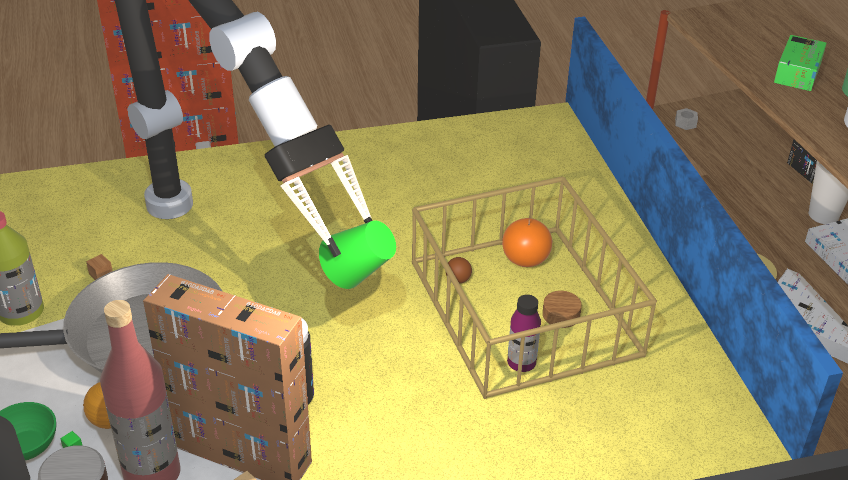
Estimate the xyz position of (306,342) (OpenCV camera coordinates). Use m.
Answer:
(-0.160, 0.140, 1.557)

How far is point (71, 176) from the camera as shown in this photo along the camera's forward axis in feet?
6.683

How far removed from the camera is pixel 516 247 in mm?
1823

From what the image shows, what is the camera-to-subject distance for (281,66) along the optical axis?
12.707ft

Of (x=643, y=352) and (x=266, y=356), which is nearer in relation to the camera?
(x=266, y=356)

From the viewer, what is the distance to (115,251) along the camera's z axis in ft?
6.173

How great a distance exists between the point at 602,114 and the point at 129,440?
3.480 feet

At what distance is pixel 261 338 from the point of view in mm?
1345

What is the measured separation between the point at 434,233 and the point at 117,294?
1.730 feet

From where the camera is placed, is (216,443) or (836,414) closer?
(216,443)

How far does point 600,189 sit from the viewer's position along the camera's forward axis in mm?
2033

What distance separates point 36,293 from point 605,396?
871 mm

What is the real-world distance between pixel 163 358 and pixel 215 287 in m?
0.316

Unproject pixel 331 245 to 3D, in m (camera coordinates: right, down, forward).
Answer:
(-0.121, 0.007, 1.493)

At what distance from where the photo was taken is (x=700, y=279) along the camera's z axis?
1772 mm

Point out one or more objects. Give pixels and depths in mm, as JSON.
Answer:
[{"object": "cup", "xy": [357, 253], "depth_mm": 1498}, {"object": "box", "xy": [232, 378], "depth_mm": 1414}]

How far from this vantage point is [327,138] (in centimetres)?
154.7

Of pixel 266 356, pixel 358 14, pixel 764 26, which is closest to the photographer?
pixel 266 356
